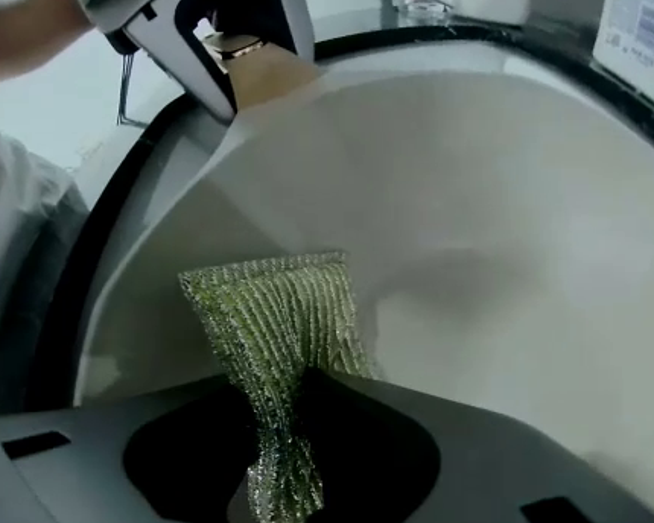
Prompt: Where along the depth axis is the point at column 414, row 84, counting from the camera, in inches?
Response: 3.8

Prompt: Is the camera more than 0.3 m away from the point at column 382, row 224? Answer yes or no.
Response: No

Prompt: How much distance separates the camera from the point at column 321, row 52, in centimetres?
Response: 14.1

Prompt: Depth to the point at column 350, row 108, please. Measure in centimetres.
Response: 9.9

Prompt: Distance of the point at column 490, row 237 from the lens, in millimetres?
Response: 135

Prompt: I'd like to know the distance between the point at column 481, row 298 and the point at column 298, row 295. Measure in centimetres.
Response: 11.1

